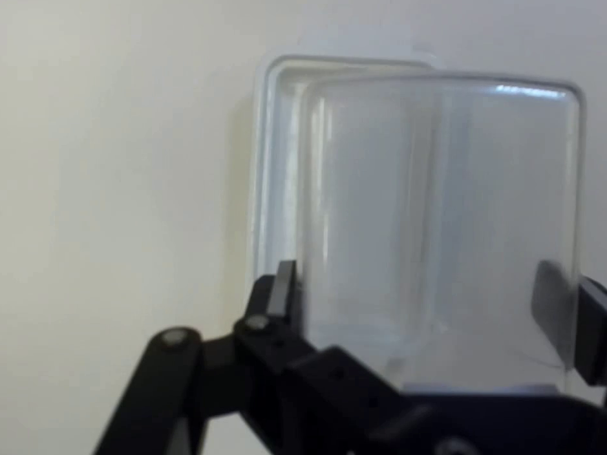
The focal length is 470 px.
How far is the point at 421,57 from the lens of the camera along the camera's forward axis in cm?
25.4

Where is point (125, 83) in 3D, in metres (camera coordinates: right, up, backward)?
(-0.101, 0.082, -0.275)

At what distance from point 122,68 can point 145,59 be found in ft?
0.047

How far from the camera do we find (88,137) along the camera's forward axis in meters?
0.281

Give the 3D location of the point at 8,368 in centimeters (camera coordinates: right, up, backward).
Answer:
(-18.3, -8.7, -30.5)

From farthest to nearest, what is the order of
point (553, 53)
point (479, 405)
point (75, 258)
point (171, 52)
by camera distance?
point (75, 258)
point (171, 52)
point (553, 53)
point (479, 405)

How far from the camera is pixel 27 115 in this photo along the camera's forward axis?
0.283 meters

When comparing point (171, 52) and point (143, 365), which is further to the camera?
point (171, 52)

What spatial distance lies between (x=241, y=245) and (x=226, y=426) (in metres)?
0.112

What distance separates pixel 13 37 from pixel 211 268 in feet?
0.564

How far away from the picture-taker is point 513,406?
9.2 cm

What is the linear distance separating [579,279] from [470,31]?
0.165 meters

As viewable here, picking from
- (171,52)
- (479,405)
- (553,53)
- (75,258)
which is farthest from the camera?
(75,258)

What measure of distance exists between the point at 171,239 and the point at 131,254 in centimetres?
2.6

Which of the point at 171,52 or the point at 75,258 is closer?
the point at 171,52

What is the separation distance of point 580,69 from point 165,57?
8.91 inches

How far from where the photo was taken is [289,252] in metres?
0.272

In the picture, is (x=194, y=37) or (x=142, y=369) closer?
(x=142, y=369)

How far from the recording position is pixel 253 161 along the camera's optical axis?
26.9 centimetres

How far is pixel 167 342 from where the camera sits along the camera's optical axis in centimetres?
10.8

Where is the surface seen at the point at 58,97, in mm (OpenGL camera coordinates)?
(-140, 74, -280)

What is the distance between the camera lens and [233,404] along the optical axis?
0.380 feet

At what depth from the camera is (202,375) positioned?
10.9 cm
